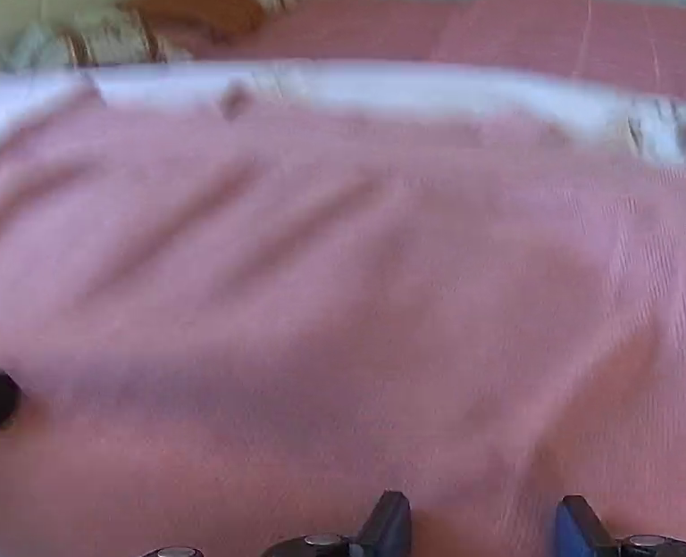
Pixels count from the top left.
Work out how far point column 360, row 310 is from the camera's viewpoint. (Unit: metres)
0.202
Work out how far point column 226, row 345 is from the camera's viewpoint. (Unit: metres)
0.190
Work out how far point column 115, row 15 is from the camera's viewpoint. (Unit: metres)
1.383
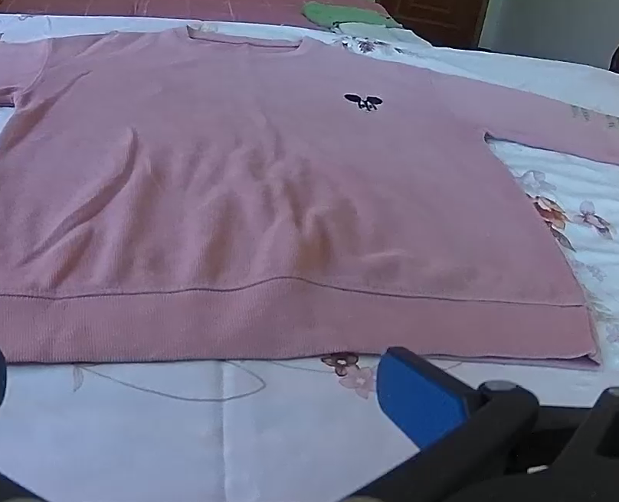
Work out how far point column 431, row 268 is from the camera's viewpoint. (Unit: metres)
0.405
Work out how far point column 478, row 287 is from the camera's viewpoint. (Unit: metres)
0.397
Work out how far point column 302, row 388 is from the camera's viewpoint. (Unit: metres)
0.304
